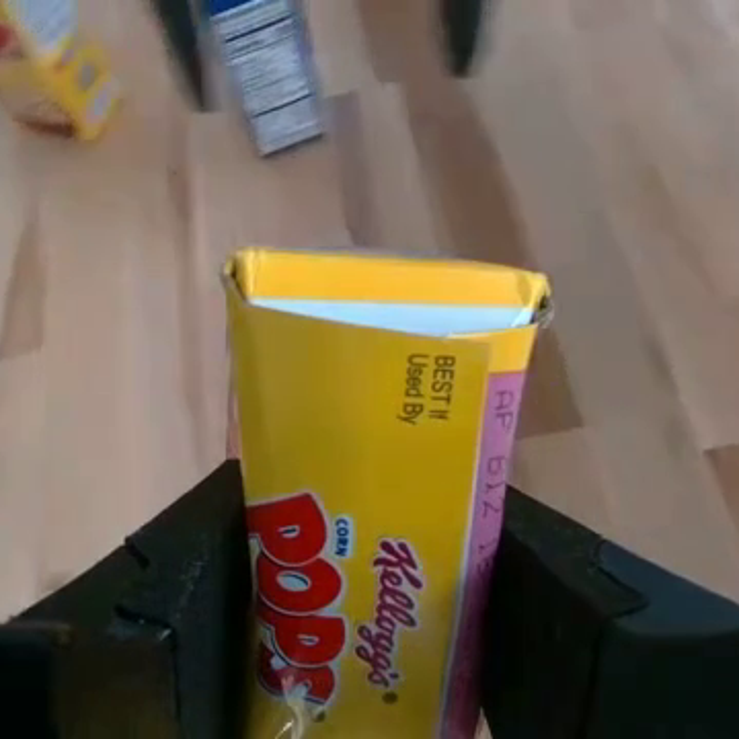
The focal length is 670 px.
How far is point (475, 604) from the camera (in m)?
0.08
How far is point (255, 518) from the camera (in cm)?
7.9
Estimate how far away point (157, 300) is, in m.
0.38
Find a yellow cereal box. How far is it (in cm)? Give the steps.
Pixel: (382, 341)
Opposite edges: (245, 493), (501, 493)
Apparent size = 501 - 245 = 256 px
Actual size ≈ 2.9 cm
Depth = focal length × actual size / apparent size = 670 × 2.9 / 256 = 7.6 cm
